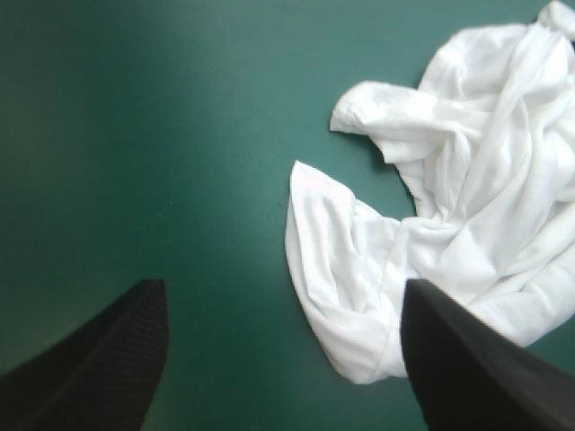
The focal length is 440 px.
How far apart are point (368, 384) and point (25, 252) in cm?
28.9

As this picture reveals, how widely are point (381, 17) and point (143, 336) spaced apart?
1.276 ft

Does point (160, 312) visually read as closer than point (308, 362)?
Yes

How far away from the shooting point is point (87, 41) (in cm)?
40.5

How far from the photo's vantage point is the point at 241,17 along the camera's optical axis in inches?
16.21

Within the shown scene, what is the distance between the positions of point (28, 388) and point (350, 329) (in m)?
0.27

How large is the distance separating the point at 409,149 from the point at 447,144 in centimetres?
3.2

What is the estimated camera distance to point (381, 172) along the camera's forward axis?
14.99 inches

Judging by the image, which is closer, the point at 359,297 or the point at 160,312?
the point at 160,312

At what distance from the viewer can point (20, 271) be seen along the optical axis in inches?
14.03

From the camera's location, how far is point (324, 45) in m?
0.41

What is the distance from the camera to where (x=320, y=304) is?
332 mm

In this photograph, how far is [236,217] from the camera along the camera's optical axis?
1.212ft

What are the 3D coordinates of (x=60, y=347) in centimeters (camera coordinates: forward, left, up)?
(8.2, 4.1, -2.8)

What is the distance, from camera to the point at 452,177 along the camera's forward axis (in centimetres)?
37.5

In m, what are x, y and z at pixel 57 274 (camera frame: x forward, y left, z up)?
(0.356, 0.179, -0.064)

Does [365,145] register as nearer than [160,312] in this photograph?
No
